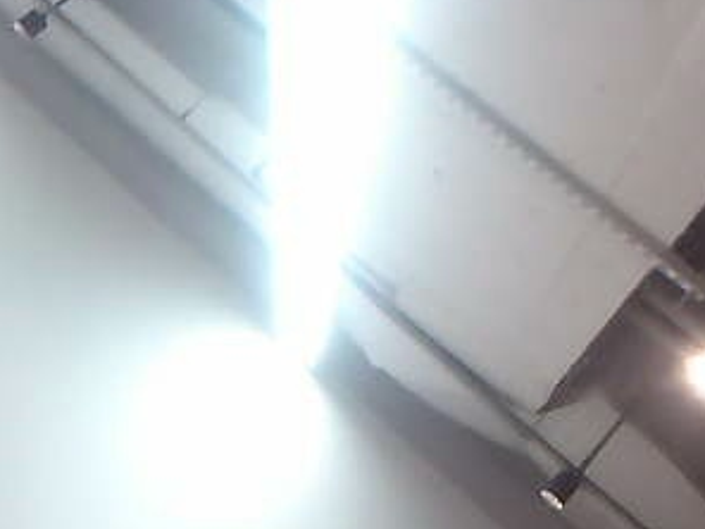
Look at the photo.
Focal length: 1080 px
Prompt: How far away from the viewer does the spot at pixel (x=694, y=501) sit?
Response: 4.41 m

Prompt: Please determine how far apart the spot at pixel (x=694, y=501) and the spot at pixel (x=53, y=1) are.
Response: 3.58 m

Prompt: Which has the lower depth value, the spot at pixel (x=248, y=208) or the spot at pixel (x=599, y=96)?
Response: The spot at pixel (x=599, y=96)

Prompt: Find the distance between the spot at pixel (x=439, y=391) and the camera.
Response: 5.11 m

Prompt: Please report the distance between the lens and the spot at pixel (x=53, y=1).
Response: 5.02 m

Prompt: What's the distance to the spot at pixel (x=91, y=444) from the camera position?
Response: 4.94 m

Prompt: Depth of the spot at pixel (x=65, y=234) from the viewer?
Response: 5.35 m

